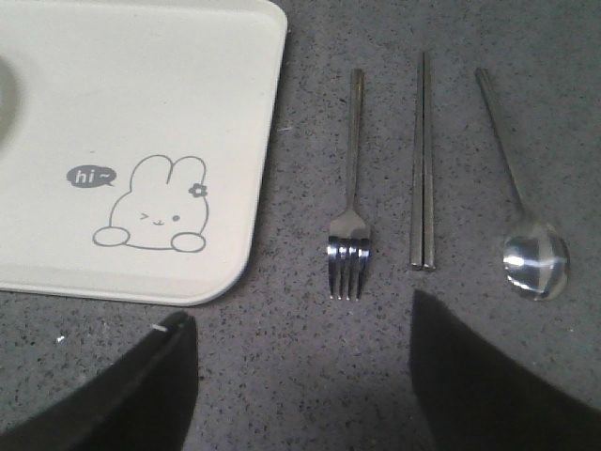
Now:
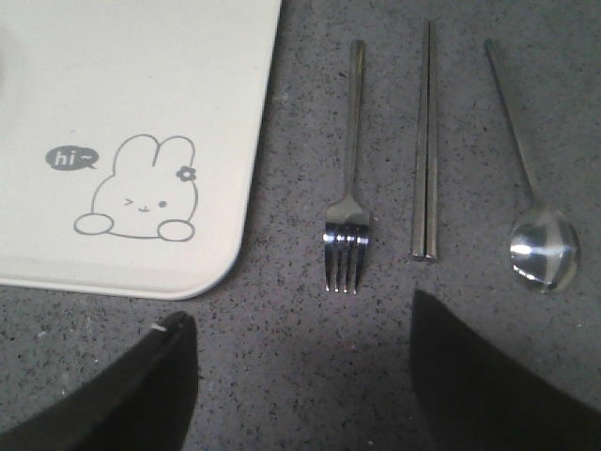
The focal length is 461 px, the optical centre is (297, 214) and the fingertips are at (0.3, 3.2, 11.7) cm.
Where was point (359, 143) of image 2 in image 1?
[359, 162]
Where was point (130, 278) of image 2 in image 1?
[145, 286]
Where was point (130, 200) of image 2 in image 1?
[146, 215]
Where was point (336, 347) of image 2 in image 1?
[340, 350]
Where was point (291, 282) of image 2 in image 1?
[297, 290]
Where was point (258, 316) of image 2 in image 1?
[266, 321]
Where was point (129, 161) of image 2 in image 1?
[144, 179]
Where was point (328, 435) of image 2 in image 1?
[333, 434]
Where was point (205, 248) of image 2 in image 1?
[215, 258]
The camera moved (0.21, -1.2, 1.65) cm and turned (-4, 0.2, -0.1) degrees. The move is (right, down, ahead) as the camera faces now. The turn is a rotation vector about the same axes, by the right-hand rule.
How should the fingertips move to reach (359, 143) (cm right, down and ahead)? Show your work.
Same point in image 1: (359, 162)
Lens distortion: small
Corrected for the turn = (359, 162) rotated by (4, -0.2, 0.1) degrees = (358, 129)
Disparity in y = 129 - 143 = -14 px
Pixels from centre = 129 - 214 = -85 px
Depth = (focal length · move down - pixels from centre · move ahead) / disparity = (461 · (-1.2) - (-85) · 1.65) / (-14) = (-553.2 - (-140.25)) / (-14) = -412.95 / (-14) = 29.5 cm
Right of the camera = (x - centre x) · depth / focal length = (359 - 297) · 29.5 / 461 = 4.0 cm
Down from the camera = (y - centre y) · depth / focal length = (143 - 214) · 29.5 / 461 = -4.5 cm
Offset = (right, down, depth) - fingertips = (4.0, -4.5, 29.5) - (0.3, 3.2, 11.7) = (3.7, -7.7, 17.8) cm
Is that point where the fingertips would close? no
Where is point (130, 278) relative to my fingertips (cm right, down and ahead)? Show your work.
Same point in image 1: (145, 286)
Lens distortion: small
Corrected for the turn = (145, 286) rotated by (4, -0.2, 0.1) degrees = (144, 253)
Disparity in y = 253 - 278 = -25 px
Pixels from centre = 253 - 214 = 39 px
Depth = (focal length · move down - pixels from centre · move ahead) / disparity = (461 · (-1.2) - 39 · 1.65) / (-25) = (-553.2 - 64.35) / (-25) = -617.55 / (-25) = 24.7 cm
Right of the camera = (x - centre x) · depth / focal length = (130 - 297) · 24.7 / 461 = -8.9 cm
Down from the camera = (y - centre y) · depth / focal length = (278 - 214) · 24.7 / 461 = 3.4 cm
Offset = (right, down, depth) - fingertips = (-8.9, 3.4, 24.7) - (0.3, 3.2, 11.7) = (-9.2, 0.2, 13.0) cm
Is that point where the fingertips would close? no
